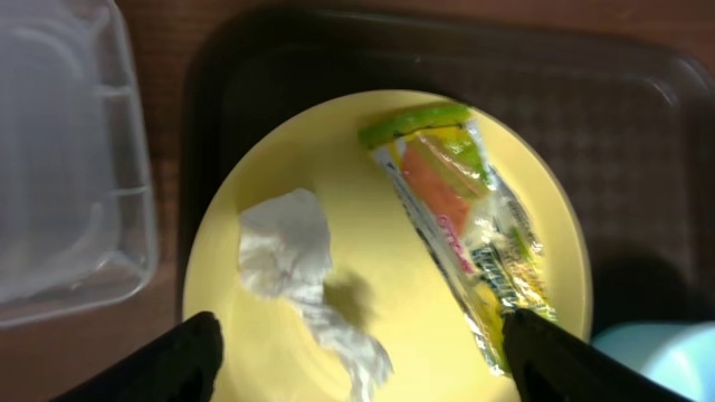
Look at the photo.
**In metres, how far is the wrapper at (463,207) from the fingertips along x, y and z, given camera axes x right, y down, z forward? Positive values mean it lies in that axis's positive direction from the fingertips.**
0.051, -0.031, 0.082

